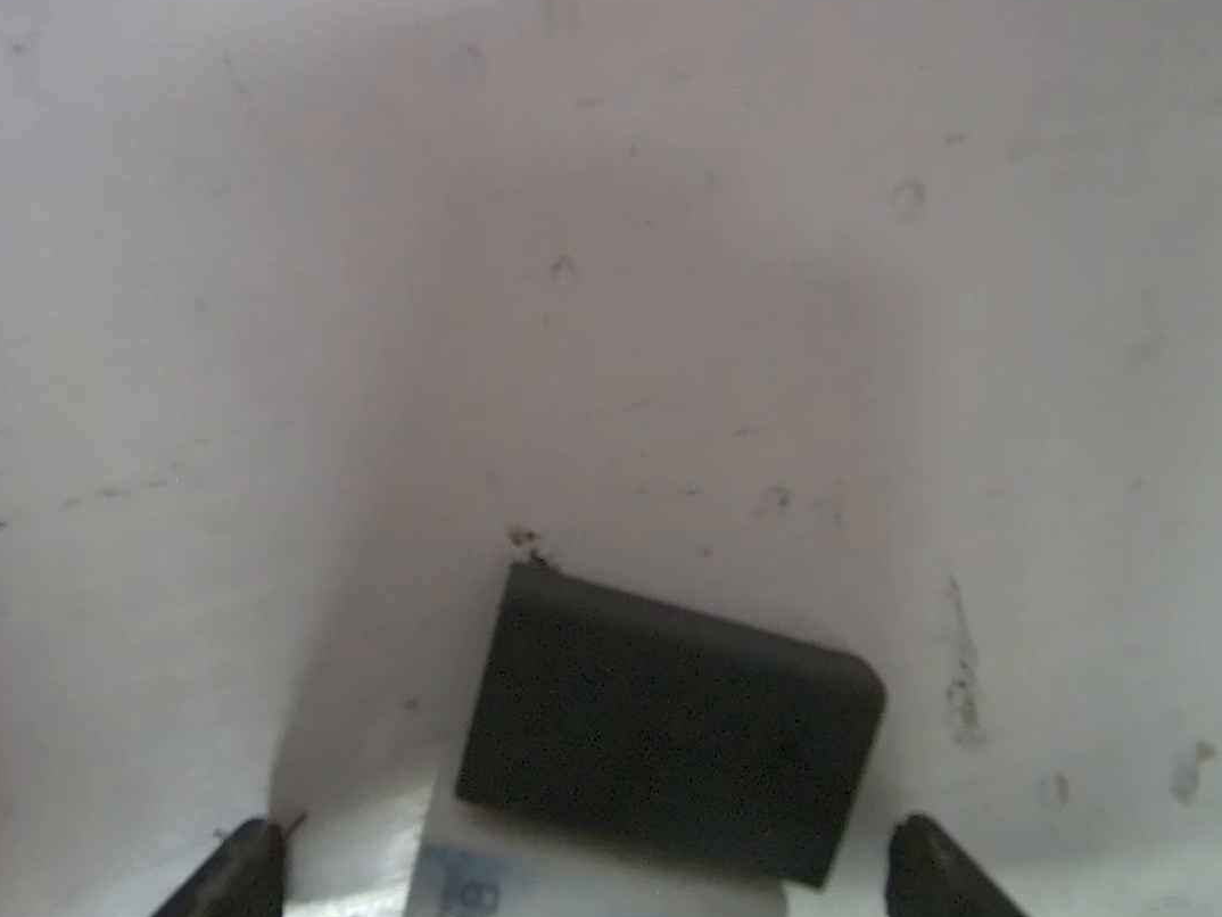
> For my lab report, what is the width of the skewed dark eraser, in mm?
Just about 27 millimeters.
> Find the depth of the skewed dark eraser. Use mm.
About 89 millimeters from the camera.
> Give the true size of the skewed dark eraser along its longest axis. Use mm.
I'd guess 46 millimeters.
